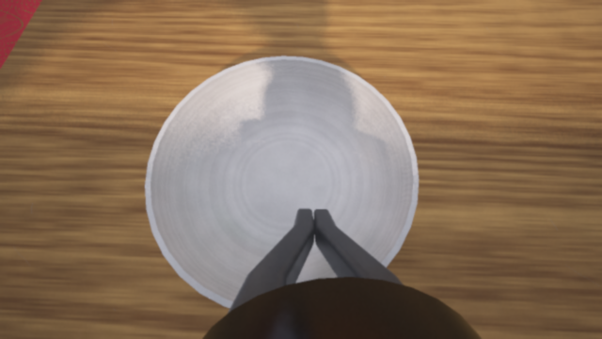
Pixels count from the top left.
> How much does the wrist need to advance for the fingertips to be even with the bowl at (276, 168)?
49 millimeters.
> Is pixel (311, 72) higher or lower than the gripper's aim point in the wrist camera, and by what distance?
Up: 90 millimeters.
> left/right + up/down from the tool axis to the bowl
Left: 27 millimeters / up: 19 millimeters.
